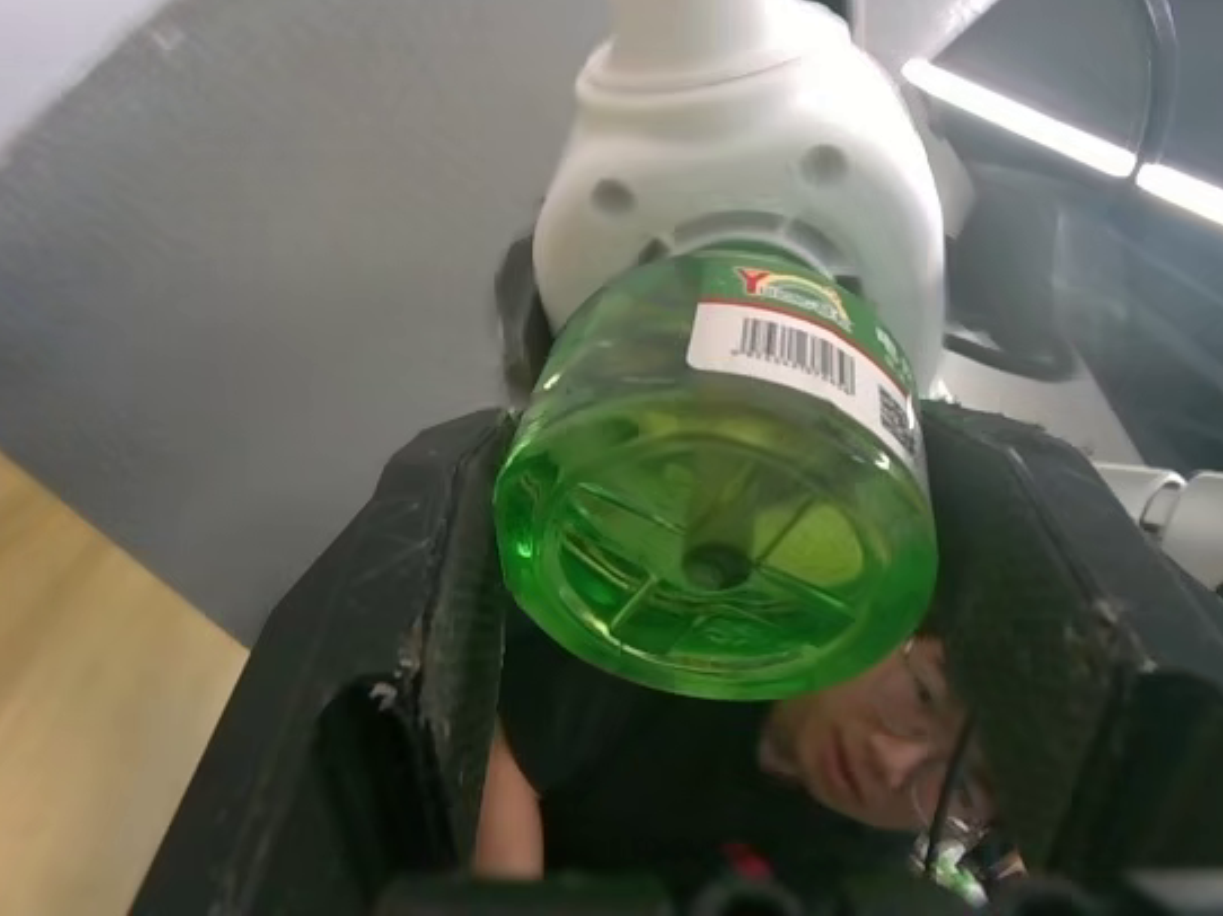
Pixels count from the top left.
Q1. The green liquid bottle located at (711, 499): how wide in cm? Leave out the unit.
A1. 4.1

